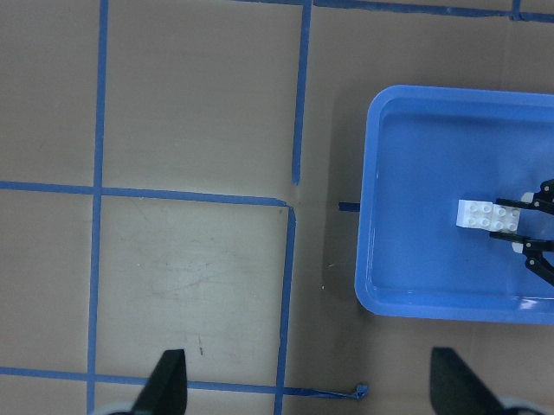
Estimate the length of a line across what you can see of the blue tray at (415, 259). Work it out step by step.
Real size ≈ 26.5 cm
Edge pixels: (453, 319), (466, 89)
Size in the image = √((466 - 453)² + (319 - 89)²) = 230 px
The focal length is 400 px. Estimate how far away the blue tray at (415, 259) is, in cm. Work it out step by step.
Distance = focal length · real size / size in the image = 400 · 26.5 / 230 = 46.1 cm
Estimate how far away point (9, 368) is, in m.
0.513
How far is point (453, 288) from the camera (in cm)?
50.0
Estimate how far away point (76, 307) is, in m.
0.507
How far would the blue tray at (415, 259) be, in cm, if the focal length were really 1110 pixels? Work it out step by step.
Distance = focal length · real size / size in the image = 1110 · 26.5 / 230 = 127.9 cm
